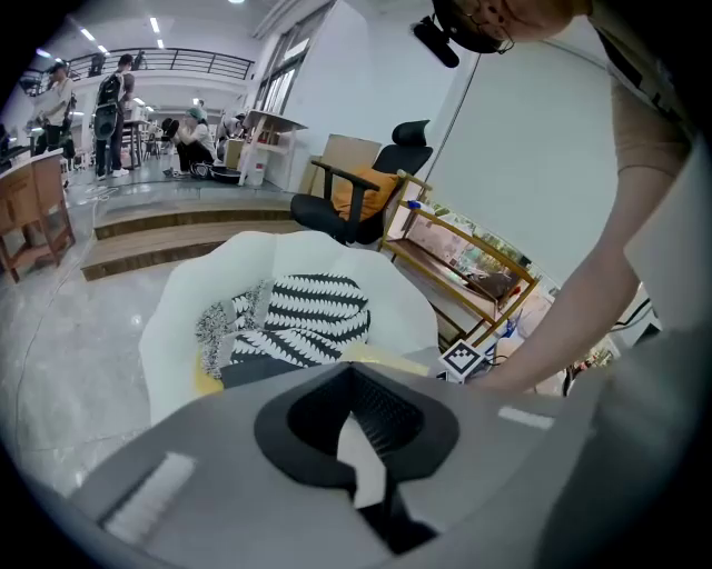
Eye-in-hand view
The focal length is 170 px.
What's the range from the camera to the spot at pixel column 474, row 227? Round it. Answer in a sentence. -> In this image, the depth of the spot at pixel column 474, row 227 is roughly 101 cm.
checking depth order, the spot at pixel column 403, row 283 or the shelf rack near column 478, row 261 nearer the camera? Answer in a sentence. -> The nearer to the camera, of the spot at pixel column 403, row 283 and the shelf rack near column 478, row 261, is the spot at pixel column 403, row 283.
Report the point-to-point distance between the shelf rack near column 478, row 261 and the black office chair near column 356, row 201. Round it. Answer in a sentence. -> The 3D distance between the shelf rack near column 478, row 261 and the black office chair near column 356, row 201 comes to 85 cm.
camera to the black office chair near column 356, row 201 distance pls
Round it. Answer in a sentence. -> From the viewpoint of this photo, the black office chair near column 356, row 201 is 74 cm away.
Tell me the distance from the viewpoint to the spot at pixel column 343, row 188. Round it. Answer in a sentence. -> The camera sees the spot at pixel column 343, row 188 at a depth of 103 cm.
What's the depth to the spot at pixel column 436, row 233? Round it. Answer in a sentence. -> From the viewpoint of this photo, the spot at pixel column 436, row 233 is 101 cm away.
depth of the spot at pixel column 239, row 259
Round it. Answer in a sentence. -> From where the picture was taken, the spot at pixel column 239, row 259 is about 49 cm away.
